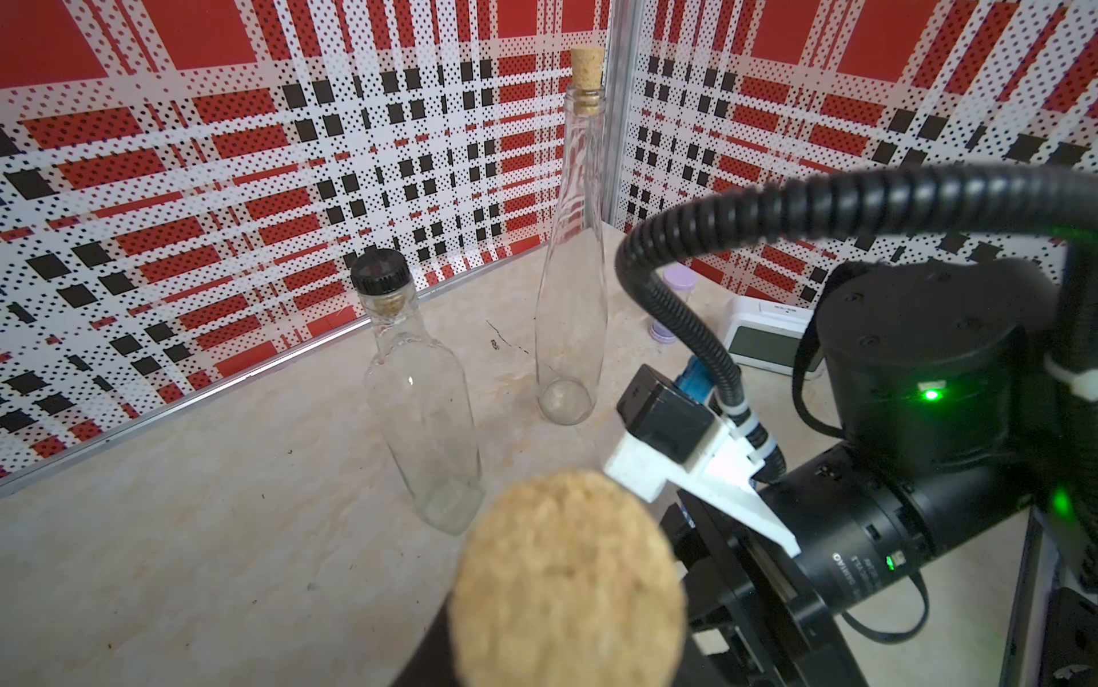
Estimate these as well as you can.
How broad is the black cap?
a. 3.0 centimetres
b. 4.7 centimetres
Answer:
a.
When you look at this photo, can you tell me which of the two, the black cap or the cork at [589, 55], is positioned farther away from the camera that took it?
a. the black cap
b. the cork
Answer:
b.
